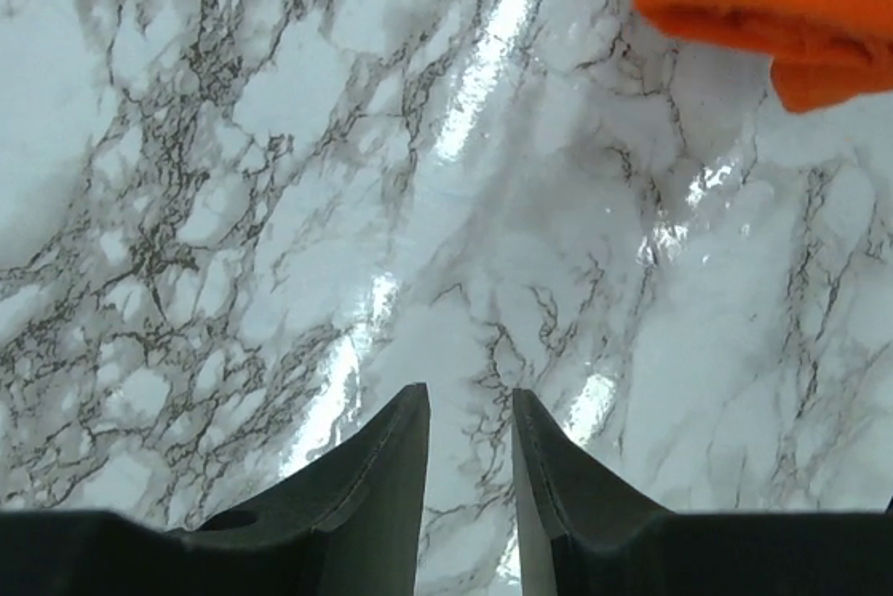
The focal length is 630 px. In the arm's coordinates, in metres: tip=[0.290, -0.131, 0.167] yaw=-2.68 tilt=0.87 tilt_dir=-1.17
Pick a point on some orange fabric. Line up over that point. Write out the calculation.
Orange fabric: pixel (858, 13)
Going straight down, the gripper lands at: (458, 362)
Offset right in the image ≈ 0.110 m
Offset up in the image ≈ 0.105 m
Image right, in the arm's axes = (cos(yaw), sin(yaw)) = (cos(-2.68), sin(-2.68)) = (-0.895, -0.445)
Image up, in the arm's axes = (-sin(yaw), cos(yaw)) = (0.445, -0.895)
Move = offset right * image right + offset up * image up = 0.110 * (-0.895, -0.445) + 0.105 * (0.445, -0.895) = (-0.052, -0.143) m
Goal = tip + move = (0.290, -0.131) + (-0.052, -0.143) = (0.238, -0.274) m
Distance to move = sqrt((-0.052)^2 + (-0.143)^2) = 0.152 m
Lined up before moving (within 0.02 m)? 0.152 >= 0.02, so no
